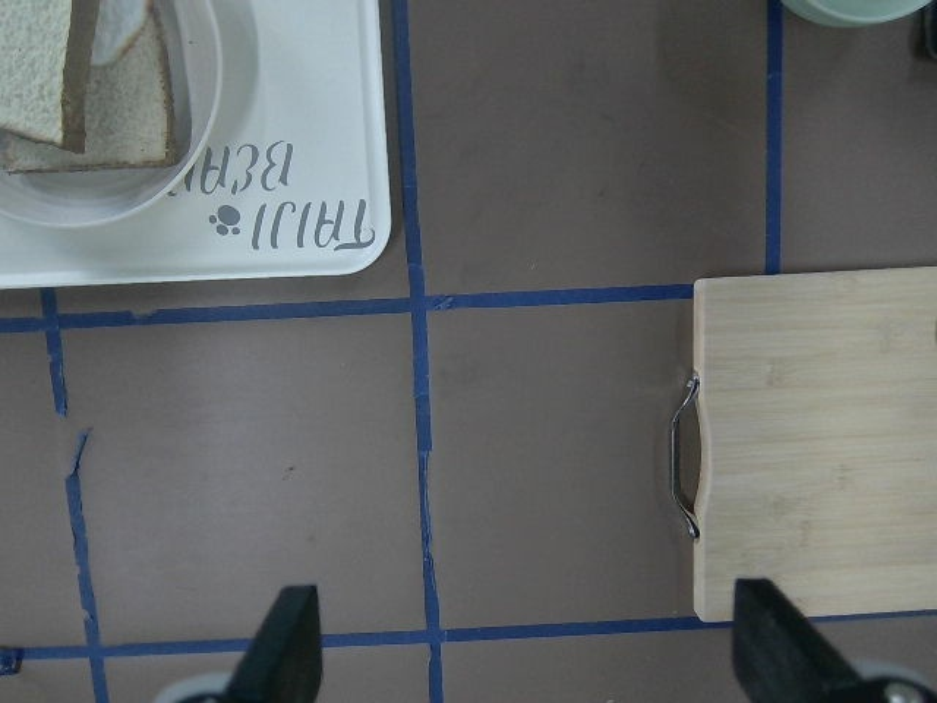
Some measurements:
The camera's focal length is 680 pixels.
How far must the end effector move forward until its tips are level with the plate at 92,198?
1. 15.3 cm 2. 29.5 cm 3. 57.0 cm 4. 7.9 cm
2. 29.5 cm
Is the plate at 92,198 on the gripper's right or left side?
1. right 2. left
2. left
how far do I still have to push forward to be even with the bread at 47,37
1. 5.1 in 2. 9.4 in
2. 9.4 in
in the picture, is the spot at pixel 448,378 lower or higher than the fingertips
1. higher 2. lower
1. higher
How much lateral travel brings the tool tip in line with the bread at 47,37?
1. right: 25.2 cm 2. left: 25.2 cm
2. left: 25.2 cm
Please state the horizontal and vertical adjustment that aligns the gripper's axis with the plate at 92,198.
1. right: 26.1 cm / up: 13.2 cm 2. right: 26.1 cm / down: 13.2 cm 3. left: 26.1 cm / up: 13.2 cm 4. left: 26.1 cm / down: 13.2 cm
3. left: 26.1 cm / up: 13.2 cm
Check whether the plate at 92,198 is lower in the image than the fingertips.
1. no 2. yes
1. no
